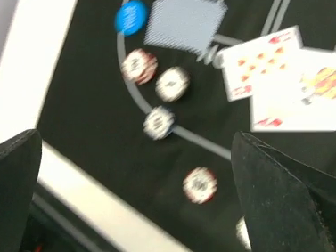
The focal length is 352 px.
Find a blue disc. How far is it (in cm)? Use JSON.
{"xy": [129, 17], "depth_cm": 51.2}
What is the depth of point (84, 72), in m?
0.56
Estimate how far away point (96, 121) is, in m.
0.54
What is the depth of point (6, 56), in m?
0.70
